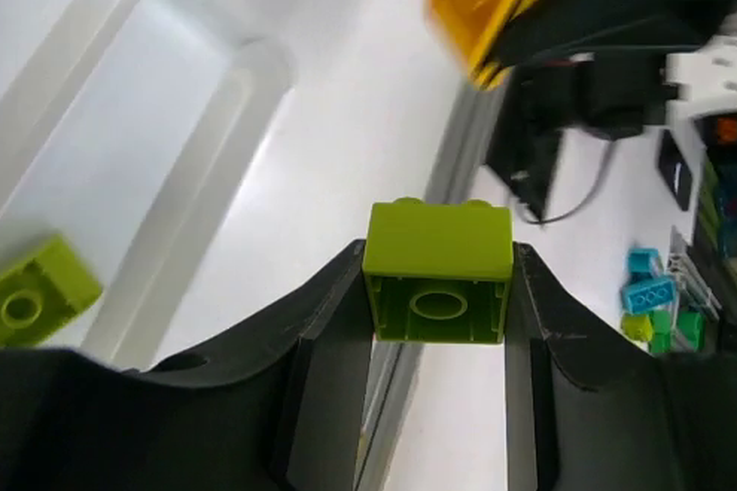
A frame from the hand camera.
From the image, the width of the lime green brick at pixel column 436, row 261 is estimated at 3.1 cm.
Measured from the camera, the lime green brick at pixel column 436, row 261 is 12.5 cm away.
